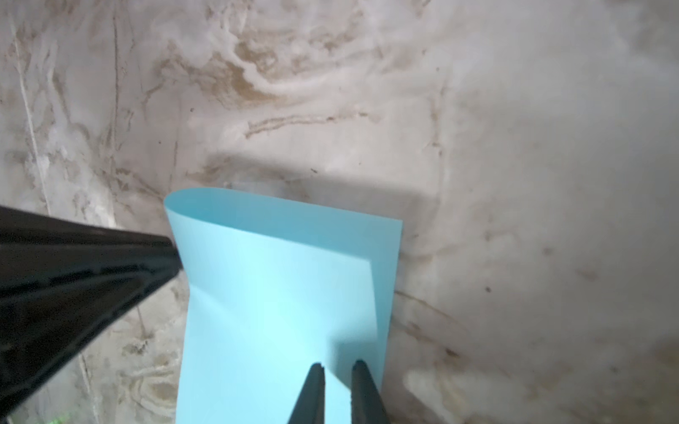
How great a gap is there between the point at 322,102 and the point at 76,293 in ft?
0.435

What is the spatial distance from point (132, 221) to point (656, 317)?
21.4cm

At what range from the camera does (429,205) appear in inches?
3.28

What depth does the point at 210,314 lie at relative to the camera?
4.96 inches

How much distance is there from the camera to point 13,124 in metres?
0.253

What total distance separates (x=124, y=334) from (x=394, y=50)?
0.208 meters

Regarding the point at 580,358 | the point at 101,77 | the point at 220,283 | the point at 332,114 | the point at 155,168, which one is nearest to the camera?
the point at 580,358

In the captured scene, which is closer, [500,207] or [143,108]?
[500,207]

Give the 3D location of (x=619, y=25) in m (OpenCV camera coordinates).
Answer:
(0.061, -0.038, 0.062)

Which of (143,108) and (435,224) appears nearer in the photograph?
(435,224)

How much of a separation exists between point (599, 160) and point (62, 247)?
6.58 inches

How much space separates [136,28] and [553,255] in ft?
0.679

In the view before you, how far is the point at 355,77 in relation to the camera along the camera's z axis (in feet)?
0.304

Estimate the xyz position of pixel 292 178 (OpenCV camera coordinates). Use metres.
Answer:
(-0.018, -0.012, 0.107)

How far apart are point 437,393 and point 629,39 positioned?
94 mm

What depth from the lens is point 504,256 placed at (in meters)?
0.074

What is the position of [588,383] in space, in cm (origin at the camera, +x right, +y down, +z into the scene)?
(5.9, 3.8, 6.7)

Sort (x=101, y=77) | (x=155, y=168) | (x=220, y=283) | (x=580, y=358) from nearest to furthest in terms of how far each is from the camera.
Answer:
(x=580, y=358) < (x=220, y=283) < (x=155, y=168) < (x=101, y=77)

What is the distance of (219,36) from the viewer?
12.2 cm

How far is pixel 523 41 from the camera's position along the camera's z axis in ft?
0.232

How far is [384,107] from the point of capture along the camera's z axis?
3.48 inches

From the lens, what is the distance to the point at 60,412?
0.761 feet

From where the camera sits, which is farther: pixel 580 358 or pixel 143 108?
pixel 143 108
